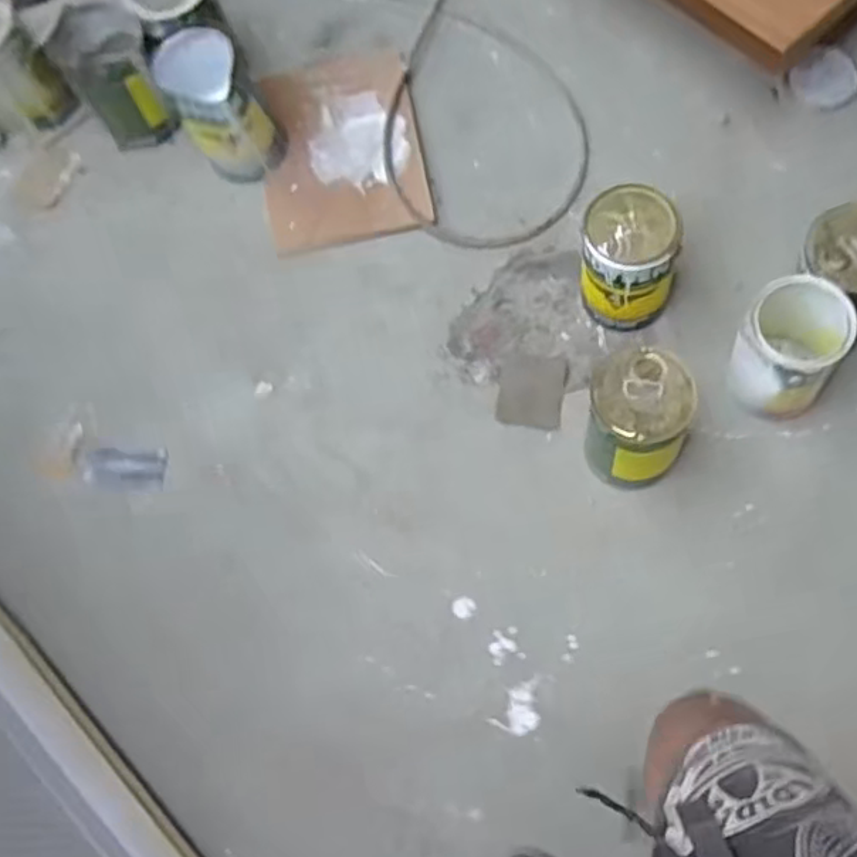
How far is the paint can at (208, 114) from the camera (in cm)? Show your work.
Edge pixels: (180, 29), (260, 180)
Real span ~ 30.5 cm
Apparent span = sqrt((260 - 180)**2 + (180 - 29)**2) = 171 px
Focal length ~ 830 px
Distance = focal length * real span / apparent span = 830 * 30.5 / 171 = 148.0 cm
